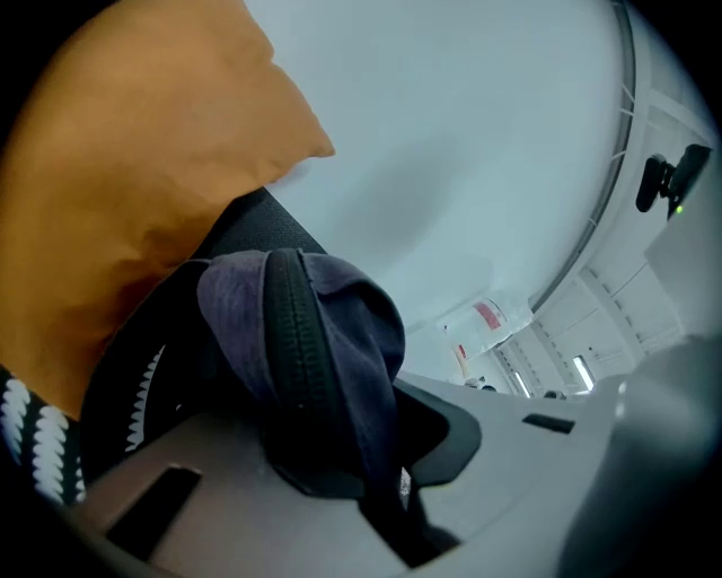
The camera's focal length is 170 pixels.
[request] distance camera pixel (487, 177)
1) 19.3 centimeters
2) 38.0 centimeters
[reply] 2
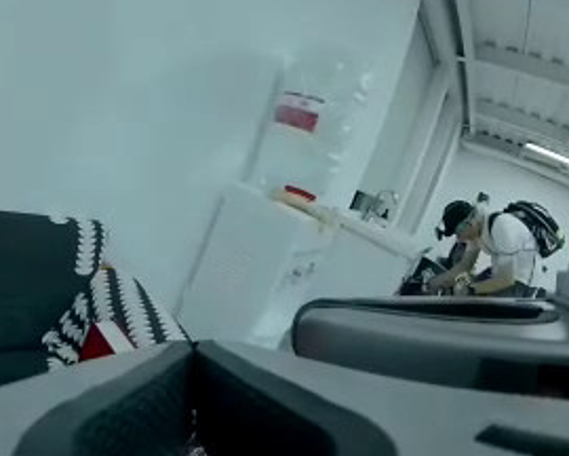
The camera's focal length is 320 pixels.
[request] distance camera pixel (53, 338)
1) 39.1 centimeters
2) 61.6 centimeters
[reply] 2
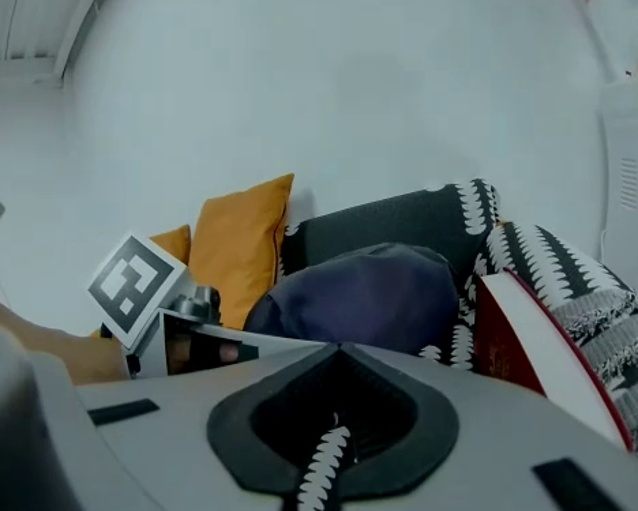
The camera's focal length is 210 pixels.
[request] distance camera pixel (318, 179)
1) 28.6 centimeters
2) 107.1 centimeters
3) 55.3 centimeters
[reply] 3
